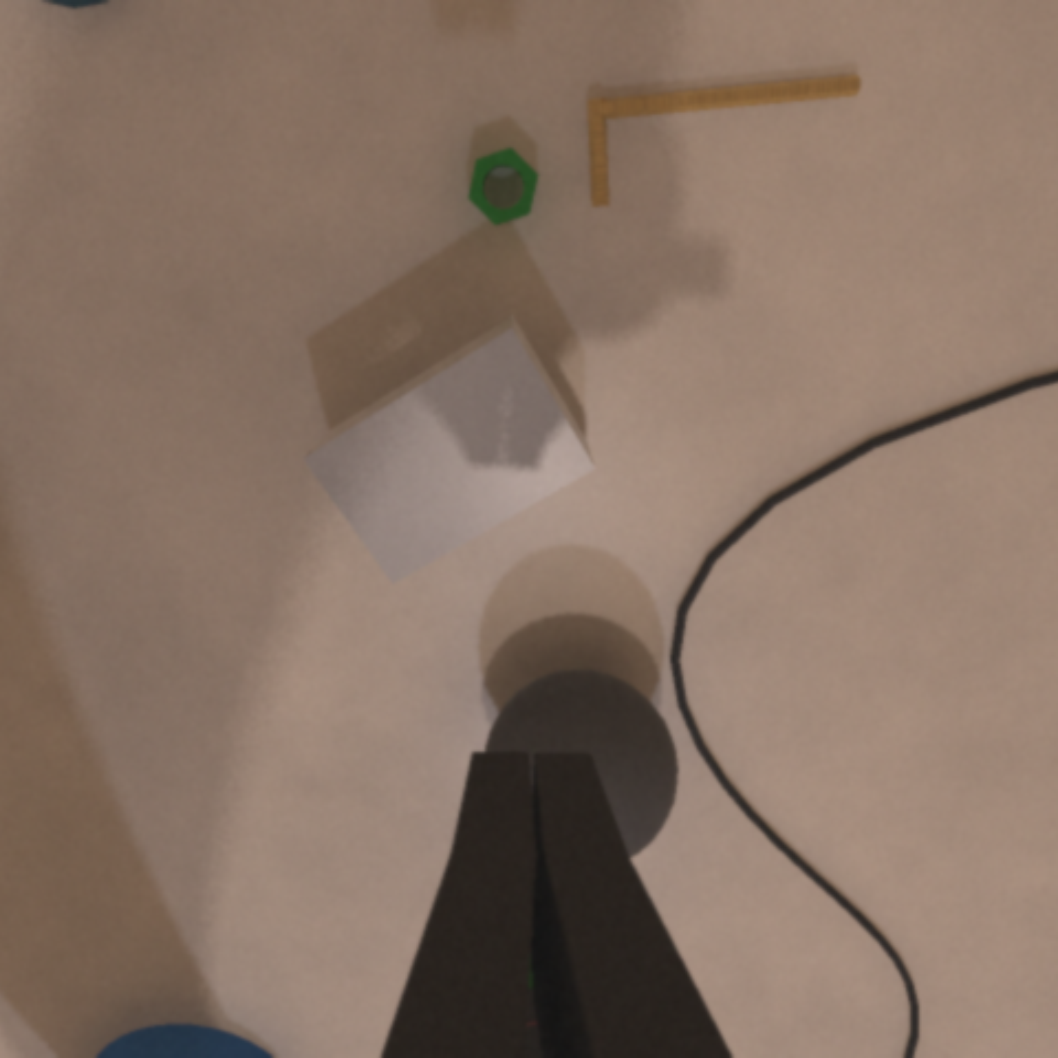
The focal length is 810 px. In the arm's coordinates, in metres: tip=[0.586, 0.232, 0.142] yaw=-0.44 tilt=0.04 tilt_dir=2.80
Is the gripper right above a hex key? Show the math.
Hex key: pixel (697, 102)
Going straight down, the gripper lands at: (524, 505)
Offset right in the image ≈ 0.038 m
Offset up in the image ≈ 0.107 m
Image right, in the arm's axes = (cos(yaw), sin(yaw)) = (cos(-0.44), sin(-0.44)) = (0.905, -0.426)
Image up, in the arm's axes = (-sin(yaw), cos(yaw)) = (0.426, 0.905)
Move = offset right × image right + offset up × image up = 0.038 × (0.905, -0.426) + 0.107 × (0.426, 0.905) = (0.080, 0.081) m
Goal = tip + move = (0.586, 0.232) + (0.080, 0.081) = (0.666, 0.313) m
Distance to move = √(0.080² + 0.081²) = 0.114 m
Lined up (within 0.02 m)? 0.114 ≥ 0.02, so no
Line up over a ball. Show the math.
Ball: pixel (605, 732)
Going straight down, the gripper lands at: (524, 505)
Offset right in the image ≈ 0.023 m
Offset up in the image ≈ -0.048 m
Image right, in the arm's axes = (cos(yaw), sin(yaw)) = (cos(-0.44), sin(-0.44)) = (0.905, -0.426)
Image up, in the arm's axes = (-sin(yaw), cos(yaw)) = (0.426, 0.905)
Move = offset right × image right + offset up × image up = 0.023 × (0.905, -0.426) + (-0.048) × (0.426, 0.905) = (0.000, -0.053) m
Goal = tip + move = (0.586, 0.232) + (0.000, -0.053) = (0.586, 0.179) m
Distance to move = √(0.000² + (-0.053)²) = 0.053 m
Lined up to begin with (within 0.02 m)? 0.053 ≥ 0.02, so no
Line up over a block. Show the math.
Block: pixel (452, 452)
Going straight down, the gripper lands at: (524, 505)
Offset right in the image ≈ -0.019 m
Offset up in the image ≈ 0.023 m
Image right, in the arm's axes = (cos(yaw), sin(yaw)) = (cos(-0.44), sin(-0.44)) = (0.905, -0.426)
Image up, in the arm's axes = (-sin(yaw), cos(yaw)) = (0.426, 0.905)
Move = offset right × image right + offset up × image up = -0.019 × (0.905, -0.426) + 0.023 × (0.426, 0.905) = (-0.007, 0.029) m
Goal = tip + move = (0.586, 0.232) + (-0.007, 0.029) = (0.579, 0.261) m
Distance to move = √((-0.007)² + 0.029²) = 0.030 m
Lined up to begin with (within 0.02 m)? 0.030 ≥ 0.02, so no
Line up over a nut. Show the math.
Nut: pixel (483, 173)
Going straight down, the gripper lands at: (524, 505)
Offset right in the image ≈ -0.014 m
Offset up in the image ≈ 0.090 m
Image right, in the arm's axes = (cos(yaw), sin(yaw)) = (cos(-0.44), sin(-0.44)) = (0.905, -0.426)
Image up, in the arm's axes = (-sin(yaw), cos(yaw)) = (0.426, 0.905)
Move = offset right × image right + offset up × image up = -0.014 × (0.905, -0.426) + 0.090 × (0.426, 0.905) = (0.026, 0.087) m
Goal = tip + move = (0.586, 0.232) + (0.026, 0.087) = (0.612, 0.319) m
Distance to move = √(0.026² + 0.087²) = 0.091 m
Lined up to begin with (within 0.02 m)? 0.091 ≥ 0.02, so no
